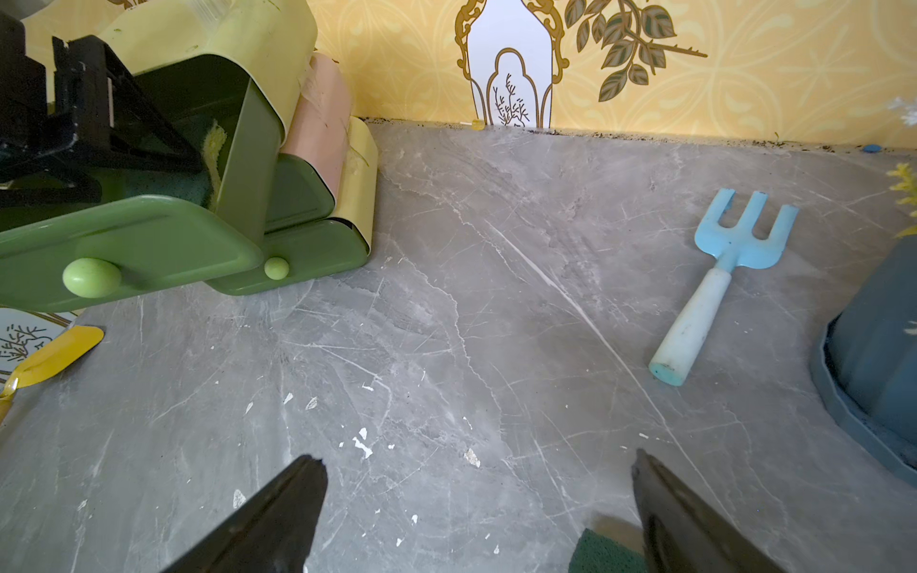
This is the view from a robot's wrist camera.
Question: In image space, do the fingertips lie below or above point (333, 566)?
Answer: above

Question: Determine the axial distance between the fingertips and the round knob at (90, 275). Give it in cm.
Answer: 11.4 centimetres

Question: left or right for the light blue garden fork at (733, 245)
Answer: right

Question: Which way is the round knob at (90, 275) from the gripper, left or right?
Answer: left

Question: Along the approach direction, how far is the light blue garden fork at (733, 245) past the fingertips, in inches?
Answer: 8.2 inches

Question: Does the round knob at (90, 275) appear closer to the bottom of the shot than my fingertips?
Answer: no

